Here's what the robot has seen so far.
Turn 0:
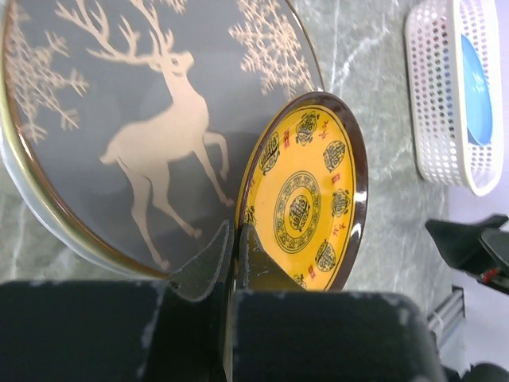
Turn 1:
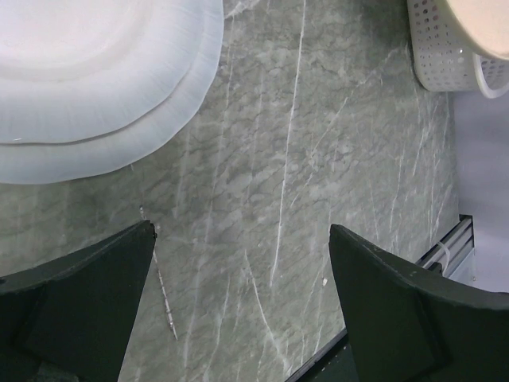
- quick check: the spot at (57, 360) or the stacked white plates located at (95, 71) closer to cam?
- The spot at (57, 360)
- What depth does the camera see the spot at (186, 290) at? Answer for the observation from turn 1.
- ~23.5 cm
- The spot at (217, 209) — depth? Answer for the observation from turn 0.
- ~19.8 cm
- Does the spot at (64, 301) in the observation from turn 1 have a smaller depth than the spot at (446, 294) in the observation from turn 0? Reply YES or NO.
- YES
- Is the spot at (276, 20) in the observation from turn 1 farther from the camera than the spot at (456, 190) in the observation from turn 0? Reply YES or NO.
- NO
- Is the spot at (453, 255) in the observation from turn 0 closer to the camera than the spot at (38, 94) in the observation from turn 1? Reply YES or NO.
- NO
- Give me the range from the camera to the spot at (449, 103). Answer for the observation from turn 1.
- ~55.5 cm
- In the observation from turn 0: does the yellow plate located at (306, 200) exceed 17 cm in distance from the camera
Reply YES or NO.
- YES
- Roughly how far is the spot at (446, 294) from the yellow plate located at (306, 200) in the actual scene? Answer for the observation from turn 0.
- ~61.3 cm
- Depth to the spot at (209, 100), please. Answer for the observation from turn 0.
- ~19.9 cm
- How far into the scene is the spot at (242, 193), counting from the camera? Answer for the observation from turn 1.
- ~26.4 cm
